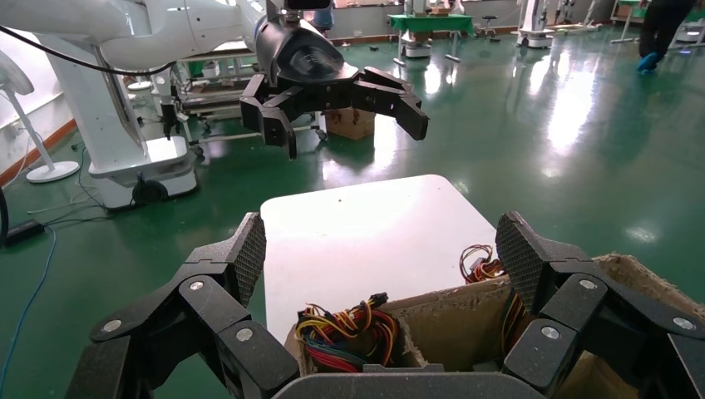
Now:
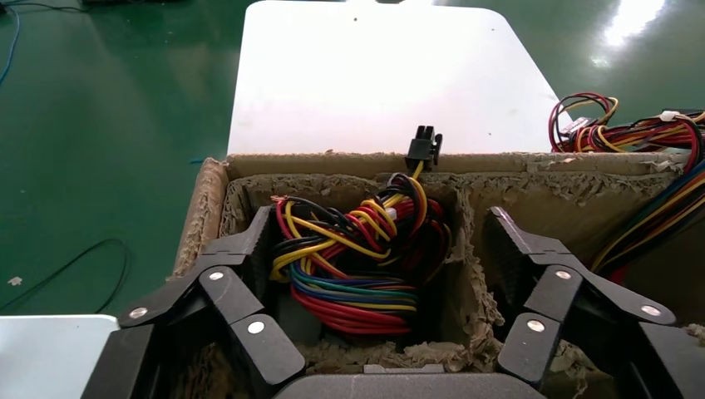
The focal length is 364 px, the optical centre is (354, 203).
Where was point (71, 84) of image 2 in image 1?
[97, 281]
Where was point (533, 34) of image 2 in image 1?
[480, 170]
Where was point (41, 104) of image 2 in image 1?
[71, 304]
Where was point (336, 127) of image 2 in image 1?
[341, 283]
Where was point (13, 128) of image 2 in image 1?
[44, 331]
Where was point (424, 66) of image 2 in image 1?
[395, 226]
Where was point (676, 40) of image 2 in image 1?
[592, 154]
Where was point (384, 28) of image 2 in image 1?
[361, 204]
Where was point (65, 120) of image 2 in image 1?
[91, 315]
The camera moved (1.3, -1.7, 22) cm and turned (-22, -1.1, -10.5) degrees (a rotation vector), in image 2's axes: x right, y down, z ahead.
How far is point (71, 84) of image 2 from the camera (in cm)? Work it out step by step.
Match in image 1: (97, 281)
Lens distortion: small
Corrected for the turn = (97, 281) rotated by (22, 1.1, 10.5) degrees = (106, 92)
Parallax in x = 106 - 71 = 35 px
Pixels from centre = 106 - 354 = -248 px
Depth = (focal length * move right - pixels from centre * move ahead) / parallax = (364 * 1.3 - (-248) * 22) / 35 = (473.2 - (-5456)) / 35 = 5929.2 / 35 = 169.4 cm
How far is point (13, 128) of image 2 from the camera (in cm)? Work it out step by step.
Match in image 1: (44, 331)
Lens distortion: small
Corrected for the turn = (44, 331) rotated by (22, 1.1, 10.5) degrees = (60, 132)
Parallax in x = 60 - 13 = 47 px
Pixels from centre = 60 - 354 = -294 px
Depth = (focal length * move right - pixels from centre * move ahead) / parallax = (364 * 1.3 - (-294) * 22) / 47 = (473.2 - (-6468)) / 47 = 6941.2 / 47 = 147.7 cm
